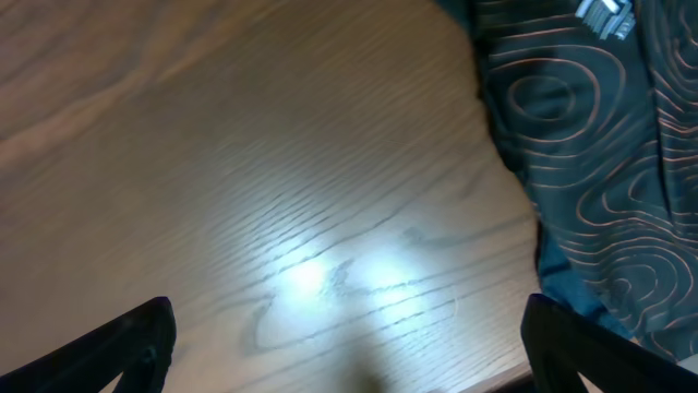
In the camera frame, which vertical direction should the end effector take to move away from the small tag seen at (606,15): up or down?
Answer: down
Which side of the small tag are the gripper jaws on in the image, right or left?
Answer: left
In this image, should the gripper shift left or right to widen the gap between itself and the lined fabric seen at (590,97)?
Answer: left
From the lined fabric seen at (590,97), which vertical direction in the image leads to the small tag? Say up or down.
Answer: up
